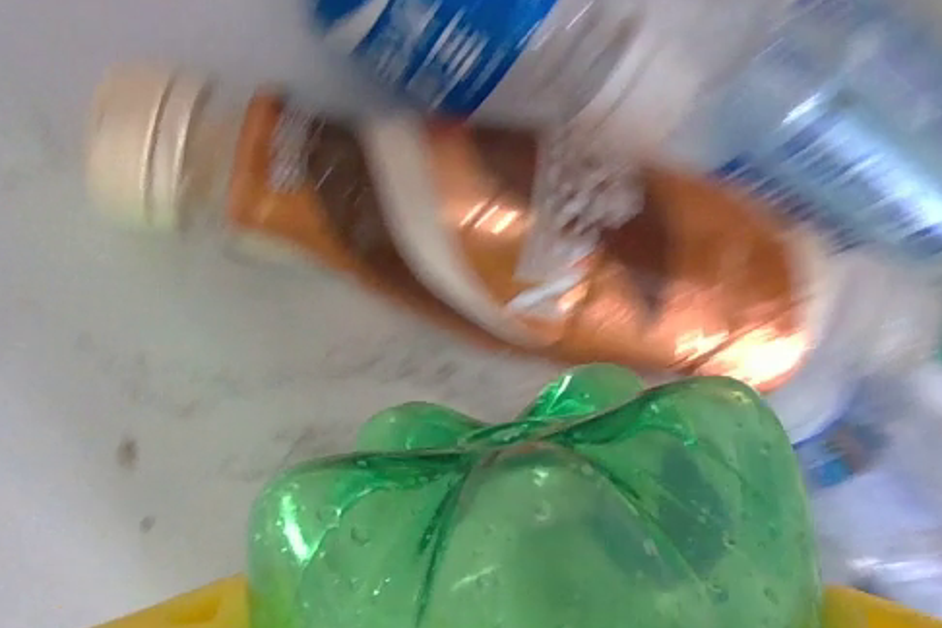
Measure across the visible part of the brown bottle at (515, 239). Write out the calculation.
Actual size ≈ 16.3 cm
Edge pixels: (94, 136), (826, 315)
Size in the image = √((826 − 94)² + (315 − 136)²) = 754 px
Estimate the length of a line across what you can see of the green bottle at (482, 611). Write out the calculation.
Actual size ≈ 5.9 cm
Edge pixels: (252, 611), (818, 611)
Size in the image = 818 − 252 = 566 px
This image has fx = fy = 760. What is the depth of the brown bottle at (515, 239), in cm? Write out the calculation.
Depth = focal length × actual size ÷ size in the image = 760 × 16.3 ÷ 754 = 16.4 cm
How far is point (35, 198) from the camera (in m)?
0.167
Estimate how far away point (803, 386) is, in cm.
20.5
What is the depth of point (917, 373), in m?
0.234
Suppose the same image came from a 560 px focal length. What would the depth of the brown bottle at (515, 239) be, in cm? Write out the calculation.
Depth = focal length × actual size ÷ size in the image = 560 × 16.3 ÷ 754 = 12.1 cm
